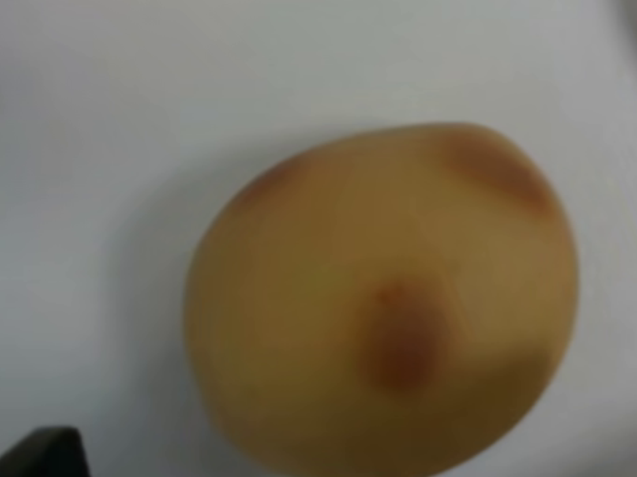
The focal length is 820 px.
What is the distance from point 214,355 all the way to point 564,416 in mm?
91

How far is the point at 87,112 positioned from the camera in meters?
0.197

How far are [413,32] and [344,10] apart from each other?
1.7 centimetres

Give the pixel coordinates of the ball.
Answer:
[382, 305]

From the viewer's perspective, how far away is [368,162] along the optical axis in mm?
145

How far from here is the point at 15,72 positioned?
198mm

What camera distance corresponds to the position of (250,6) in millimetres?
193

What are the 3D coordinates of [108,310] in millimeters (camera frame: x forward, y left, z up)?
(199, 49, -17)

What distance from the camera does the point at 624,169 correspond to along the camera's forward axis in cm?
18.6

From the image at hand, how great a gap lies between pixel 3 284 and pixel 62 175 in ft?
0.096

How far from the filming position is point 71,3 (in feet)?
0.643

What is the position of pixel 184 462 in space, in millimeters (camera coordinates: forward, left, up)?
(199, 31, -53)

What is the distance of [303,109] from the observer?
19.3 cm

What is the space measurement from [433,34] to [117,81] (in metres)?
0.074

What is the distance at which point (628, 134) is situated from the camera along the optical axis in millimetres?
186
